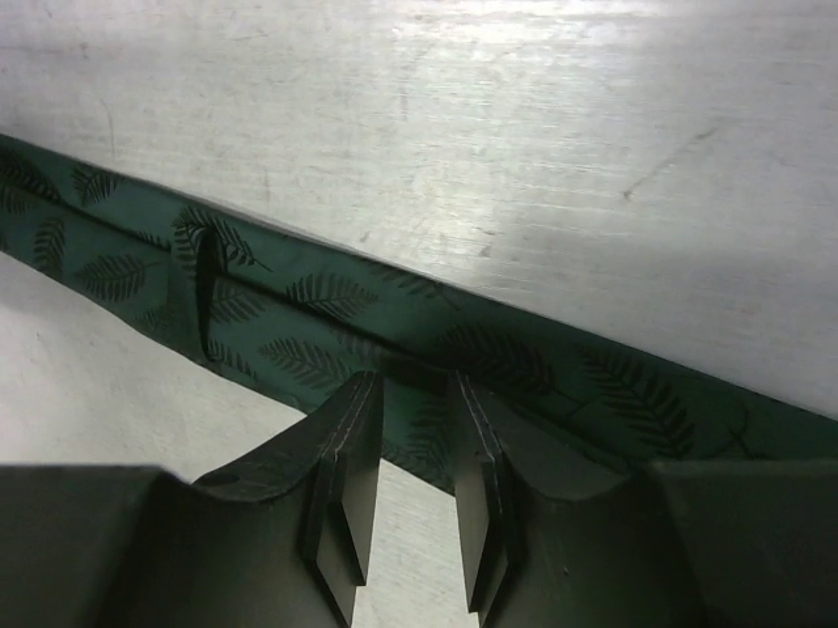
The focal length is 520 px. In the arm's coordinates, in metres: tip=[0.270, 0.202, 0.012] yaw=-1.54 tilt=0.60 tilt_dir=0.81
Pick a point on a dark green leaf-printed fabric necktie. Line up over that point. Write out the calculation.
Dark green leaf-printed fabric necktie: pixel (283, 313)
Spot straight below the gripper: (409, 373)
Gap right in the picture: about -0.045 m
Gap up in the picture: about 0.009 m
Picture right, in the arm's axes = (cos(yaw), sin(yaw)) = (cos(-1.54), sin(-1.54)) = (0.031, -1.000)
Picture up, in the arm's axes = (-sin(yaw), cos(yaw)) = (1.000, 0.031)
Move = gap right * picture right + gap up * picture up = -0.045 * (0.031, -1.000) + 0.009 * (1.000, 0.031) = (0.008, 0.045) m
Target = tip + move = (0.270, 0.202) + (0.008, 0.045) = (0.278, 0.247) m
Length of the move = sqrt(0.008^2 + 0.045^2) = 0.046 m
Lined up before the move (within 0.02 m)? 0.046 >= 0.02, so no
